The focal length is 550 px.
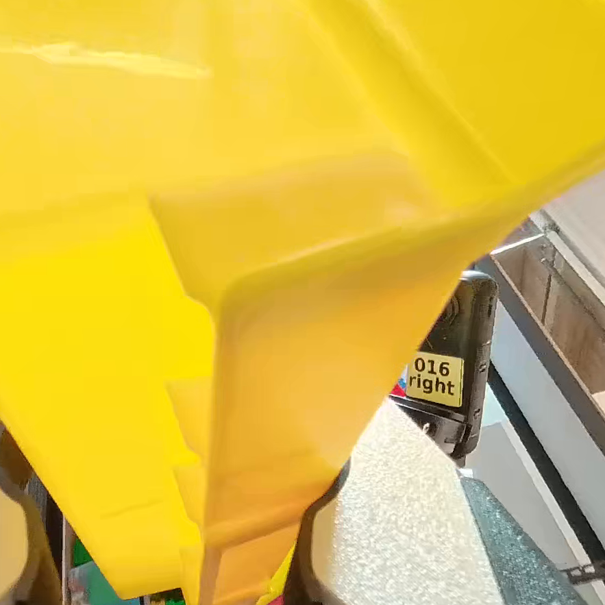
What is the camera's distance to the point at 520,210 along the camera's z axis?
6.2 cm

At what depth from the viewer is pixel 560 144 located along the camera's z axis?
67mm

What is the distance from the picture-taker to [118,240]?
0.057 metres

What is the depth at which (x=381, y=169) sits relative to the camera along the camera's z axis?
0.065 m

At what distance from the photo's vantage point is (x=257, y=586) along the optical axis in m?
0.119

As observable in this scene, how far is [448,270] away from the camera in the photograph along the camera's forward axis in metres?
0.065

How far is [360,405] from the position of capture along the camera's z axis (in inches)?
3.15

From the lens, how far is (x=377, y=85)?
72 millimetres

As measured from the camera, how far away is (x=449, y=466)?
0.095 m
